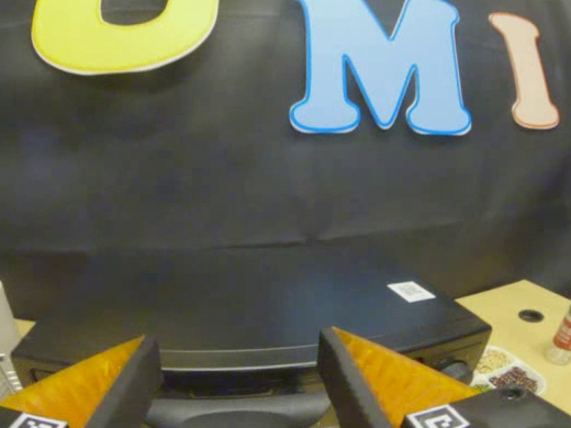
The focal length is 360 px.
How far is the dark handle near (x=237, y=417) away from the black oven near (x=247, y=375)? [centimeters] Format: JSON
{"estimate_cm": 3}
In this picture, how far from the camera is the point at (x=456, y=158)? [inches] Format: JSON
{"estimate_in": 24}
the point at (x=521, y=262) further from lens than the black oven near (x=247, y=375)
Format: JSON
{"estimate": true}
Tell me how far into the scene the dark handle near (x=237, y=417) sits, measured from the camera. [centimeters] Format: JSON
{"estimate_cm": 17}
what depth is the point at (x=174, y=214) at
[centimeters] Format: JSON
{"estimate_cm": 51}
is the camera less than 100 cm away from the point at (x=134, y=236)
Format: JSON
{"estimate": true}
